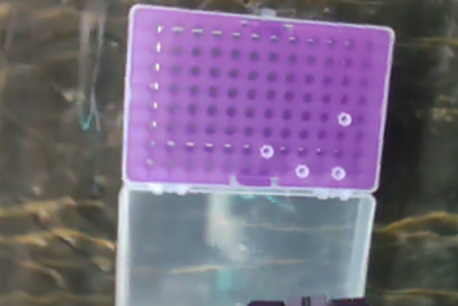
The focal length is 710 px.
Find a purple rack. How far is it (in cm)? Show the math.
Pixel: (258, 90)
Opposite edges: (126, 93), (384, 116)
Span in the image = sqrt((384 - 126)**2 + (116 - 93)**2) = 259 px
Physical span ~ 12.1 cm
Distance = focal length * physical span / span in the image = 710 * 12.1 / 259 = 33.2 cm
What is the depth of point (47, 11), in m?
0.350
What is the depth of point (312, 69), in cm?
33.4
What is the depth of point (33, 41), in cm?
35.1
